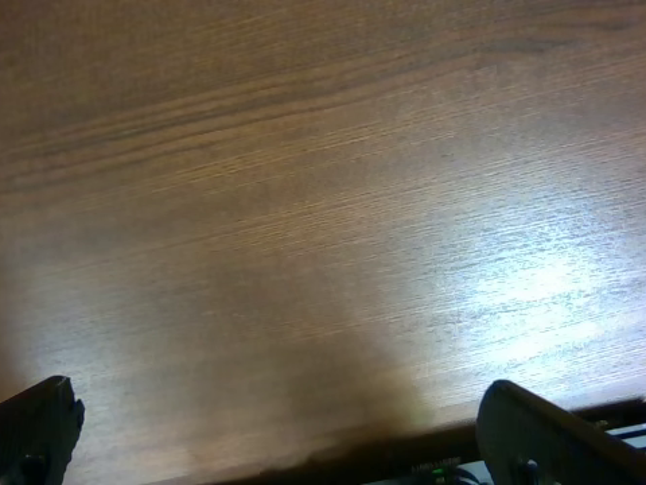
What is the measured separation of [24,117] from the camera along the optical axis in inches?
11.58

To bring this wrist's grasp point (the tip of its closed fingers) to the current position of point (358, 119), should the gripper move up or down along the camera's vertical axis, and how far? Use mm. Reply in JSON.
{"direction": "up", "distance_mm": 123}

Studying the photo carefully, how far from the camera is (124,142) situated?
1.005 feet

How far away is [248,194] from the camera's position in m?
0.328

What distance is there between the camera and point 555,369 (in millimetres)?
403

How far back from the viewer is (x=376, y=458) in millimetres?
420

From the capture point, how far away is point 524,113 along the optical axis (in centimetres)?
32.7

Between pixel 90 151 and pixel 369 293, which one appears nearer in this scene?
pixel 90 151

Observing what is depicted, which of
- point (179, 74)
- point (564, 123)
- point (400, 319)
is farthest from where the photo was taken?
point (400, 319)

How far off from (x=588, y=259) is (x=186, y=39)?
0.349 m

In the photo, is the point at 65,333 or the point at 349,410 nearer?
the point at 65,333

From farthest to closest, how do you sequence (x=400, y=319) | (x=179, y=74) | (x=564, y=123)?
(x=400, y=319), (x=564, y=123), (x=179, y=74)

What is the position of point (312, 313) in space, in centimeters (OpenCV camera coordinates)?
(-0.9, 5.9, 36.5)

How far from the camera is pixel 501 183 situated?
34.3cm

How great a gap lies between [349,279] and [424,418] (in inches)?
6.18

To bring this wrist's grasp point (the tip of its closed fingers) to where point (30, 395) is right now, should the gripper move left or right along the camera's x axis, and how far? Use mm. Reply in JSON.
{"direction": "left", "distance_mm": 44}

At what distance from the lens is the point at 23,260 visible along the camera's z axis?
328 mm

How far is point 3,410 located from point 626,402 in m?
0.492

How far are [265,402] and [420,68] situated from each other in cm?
30.1

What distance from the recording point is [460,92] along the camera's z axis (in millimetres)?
318

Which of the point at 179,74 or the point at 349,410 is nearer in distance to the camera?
the point at 179,74

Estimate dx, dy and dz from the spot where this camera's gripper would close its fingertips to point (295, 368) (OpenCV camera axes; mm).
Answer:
(-15, 75, 287)

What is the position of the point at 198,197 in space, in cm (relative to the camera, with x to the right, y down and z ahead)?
(-9.5, -3.4, 32.5)

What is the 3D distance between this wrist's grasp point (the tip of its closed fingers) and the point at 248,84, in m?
0.257

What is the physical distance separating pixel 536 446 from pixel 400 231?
27.2 centimetres

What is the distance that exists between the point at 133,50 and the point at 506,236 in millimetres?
309

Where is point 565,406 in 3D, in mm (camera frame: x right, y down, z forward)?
(217, 148, 416)
